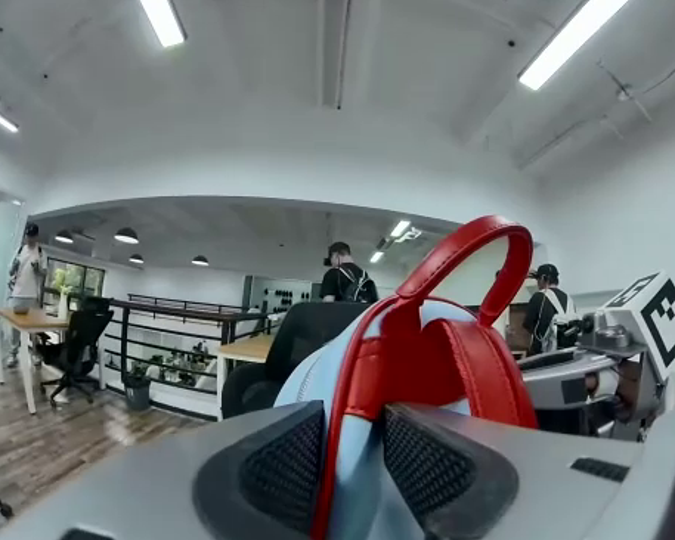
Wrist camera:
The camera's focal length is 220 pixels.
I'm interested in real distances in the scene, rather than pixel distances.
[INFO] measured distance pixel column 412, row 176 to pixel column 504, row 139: 4.7 feet
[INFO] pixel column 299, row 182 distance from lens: 7.1 feet
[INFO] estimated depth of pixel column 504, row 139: 7.1 feet
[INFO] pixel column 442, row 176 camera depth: 7.3 feet
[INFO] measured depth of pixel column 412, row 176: 7.3 feet
